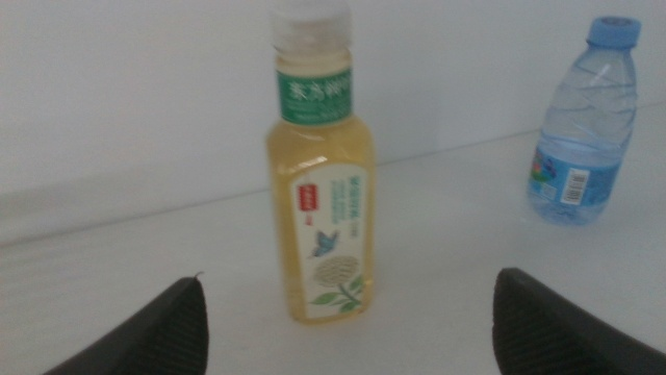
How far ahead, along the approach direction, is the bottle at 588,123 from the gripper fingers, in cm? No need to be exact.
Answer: around 24 centimetres
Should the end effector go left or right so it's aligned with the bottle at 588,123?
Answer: right
